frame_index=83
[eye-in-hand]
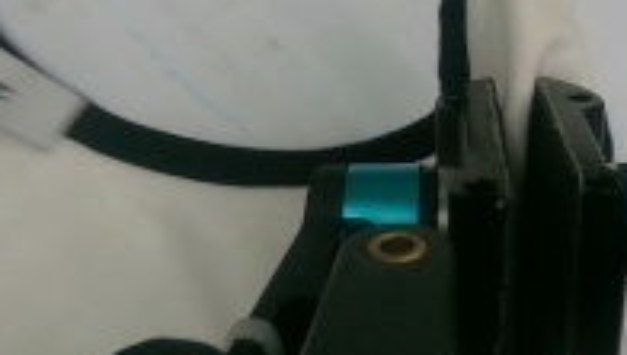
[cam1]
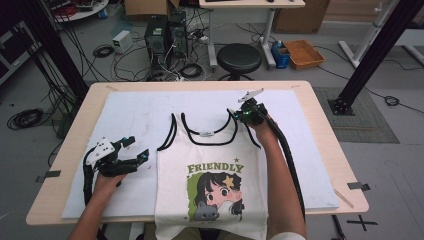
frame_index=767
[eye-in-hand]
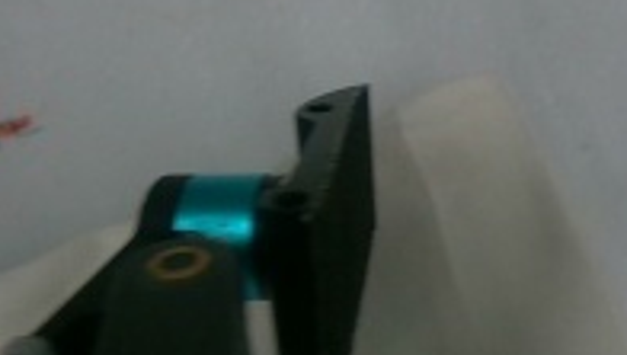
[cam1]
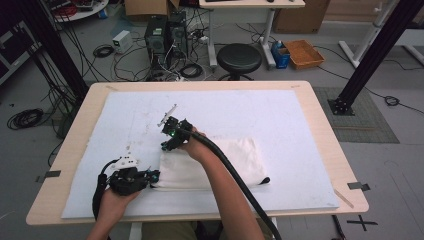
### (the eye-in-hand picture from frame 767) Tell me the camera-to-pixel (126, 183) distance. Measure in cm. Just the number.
14.1

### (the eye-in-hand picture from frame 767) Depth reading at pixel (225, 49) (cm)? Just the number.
14.6

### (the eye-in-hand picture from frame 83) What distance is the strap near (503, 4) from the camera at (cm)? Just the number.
10.6

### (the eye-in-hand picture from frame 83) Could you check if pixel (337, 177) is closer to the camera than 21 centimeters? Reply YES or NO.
YES

